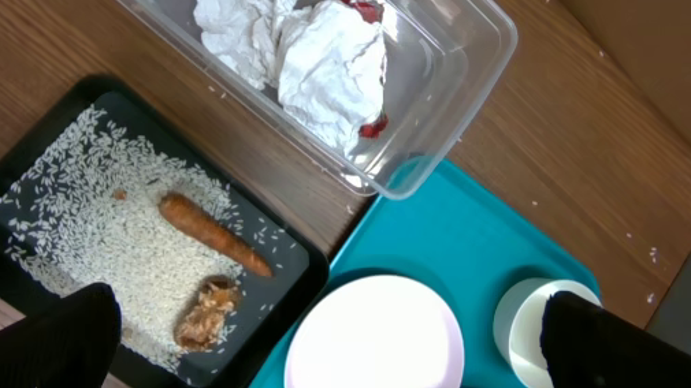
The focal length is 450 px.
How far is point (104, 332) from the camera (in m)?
0.090
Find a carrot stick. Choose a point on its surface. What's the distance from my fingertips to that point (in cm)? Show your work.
Where the fingertips would meet: pixel (328, 309), depth ≈ 9.5 cm
Carrot stick: pixel (184, 213), depth ≈ 38.4 cm
Forward = object depth − fingertip depth = 38.4 − 9.5 = 28.9 cm
Right of the fingertips ≈ -12.8 cm
Down from the fingertips ≈ 2.0 cm
Straight-line distance = √(forward² + right² + down²) = √(28.9² + (-12.8)² + 2.0²) = 31.7 cm
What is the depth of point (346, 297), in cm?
43.5
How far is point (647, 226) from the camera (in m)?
0.546
